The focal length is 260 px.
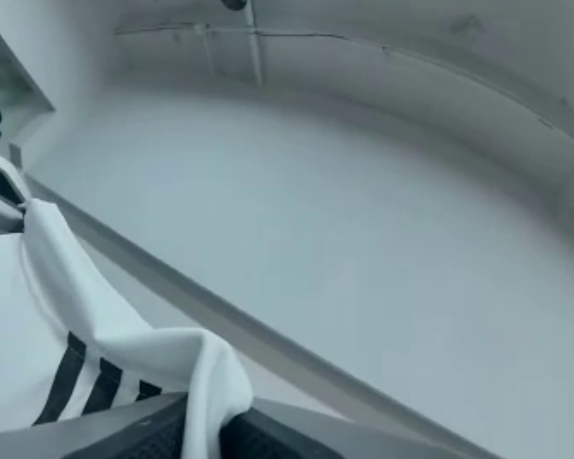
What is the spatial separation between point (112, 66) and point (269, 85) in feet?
5.88

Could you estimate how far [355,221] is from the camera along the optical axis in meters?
1.32

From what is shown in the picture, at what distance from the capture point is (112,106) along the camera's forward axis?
2.02m

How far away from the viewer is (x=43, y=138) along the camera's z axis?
5.689 feet

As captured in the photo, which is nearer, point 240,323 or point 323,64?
point 240,323

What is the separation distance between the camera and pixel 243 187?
1430 millimetres

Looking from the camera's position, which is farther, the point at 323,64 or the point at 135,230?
the point at 323,64

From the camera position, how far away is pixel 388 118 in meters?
1.77

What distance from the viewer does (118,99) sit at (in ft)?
6.81

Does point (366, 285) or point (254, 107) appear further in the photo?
point (254, 107)

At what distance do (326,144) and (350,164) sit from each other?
0.21m

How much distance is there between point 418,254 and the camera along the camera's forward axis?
1229mm

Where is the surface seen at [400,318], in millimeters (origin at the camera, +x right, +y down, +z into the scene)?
(494, 360, 1072)

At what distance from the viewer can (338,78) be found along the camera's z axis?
1795 millimetres

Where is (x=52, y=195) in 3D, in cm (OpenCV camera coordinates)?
(-180.4, -33.5, 153.8)

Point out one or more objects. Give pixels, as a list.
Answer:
- cloth (207,458)

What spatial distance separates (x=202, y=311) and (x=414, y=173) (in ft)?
4.54

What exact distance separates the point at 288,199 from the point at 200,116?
1.01 metres
